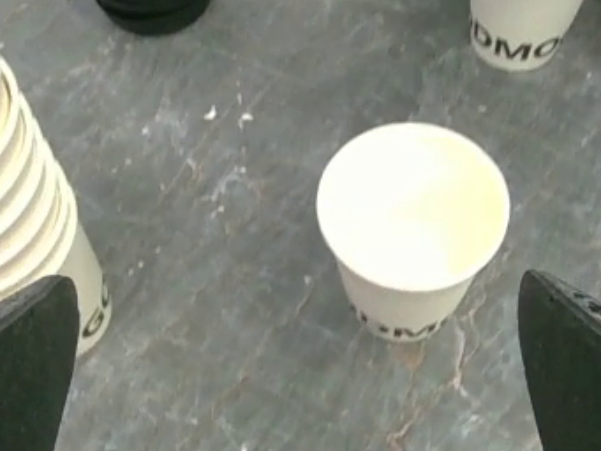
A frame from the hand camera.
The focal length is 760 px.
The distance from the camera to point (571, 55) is 52.6 cm.
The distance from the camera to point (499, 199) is 35.4 cm.
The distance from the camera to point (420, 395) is 42.5 cm.
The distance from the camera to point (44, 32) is 57.0 cm.
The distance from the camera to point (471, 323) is 44.2 cm.
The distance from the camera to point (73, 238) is 36.0 cm.
